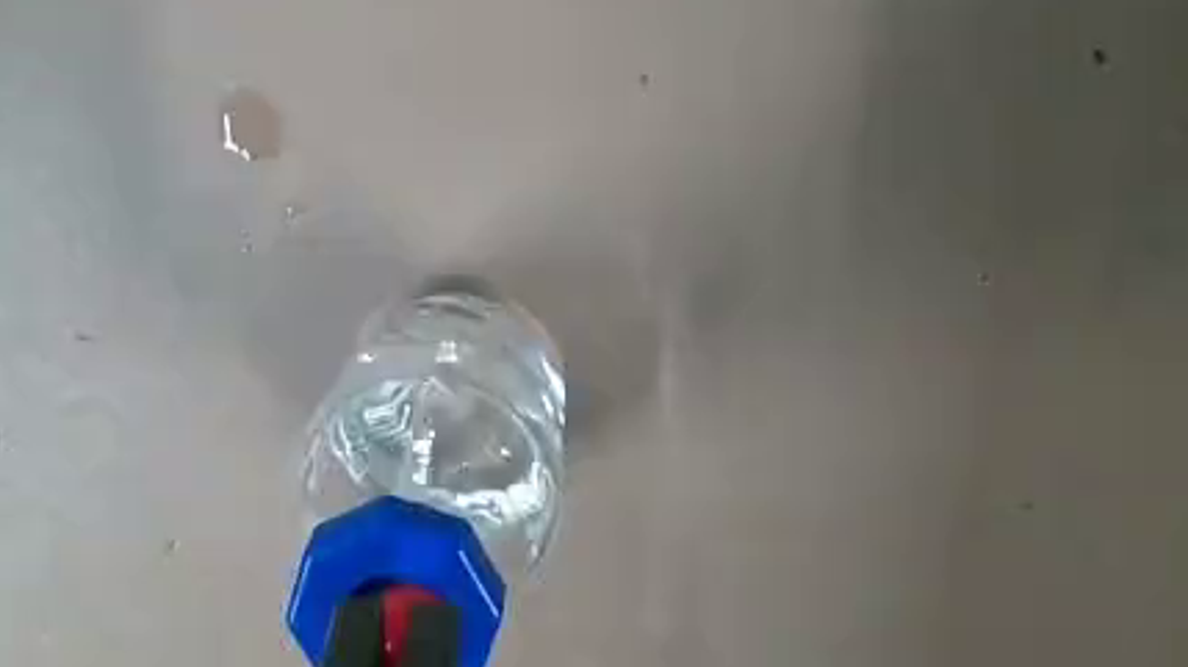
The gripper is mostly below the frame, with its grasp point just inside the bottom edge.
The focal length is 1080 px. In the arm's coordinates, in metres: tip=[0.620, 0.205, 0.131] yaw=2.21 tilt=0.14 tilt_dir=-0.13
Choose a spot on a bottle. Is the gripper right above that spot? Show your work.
Bottle: pixel (441, 413)
Going straight down, the gripper lands at: (420, 586)
Gap right in the picture ≈ -0.001 m
Gap up in the picture ≈ 0.017 m
Picture right, in the arm's axes = (cos(yaw), sin(yaw)) = (cos(2.21), sin(2.21)) = (-0.597, 0.803)
Picture up, in the arm's axes = (-sin(yaw), cos(yaw)) = (-0.803, -0.597)
Move = gap right × picture right + gap up × picture up = -0.001 × (-0.597, 0.803) + 0.017 × (-0.803, -0.597) = (-0.013, -0.011) m
New position = tip + move = (0.620, 0.205) + (-0.013, -0.011) = (0.607, 0.194) m
Length of the move = √((-0.013)² + (-0.011)²) = 0.017 m
Lined up (within 0.02 m)? 0.017 < 0.02, so yes
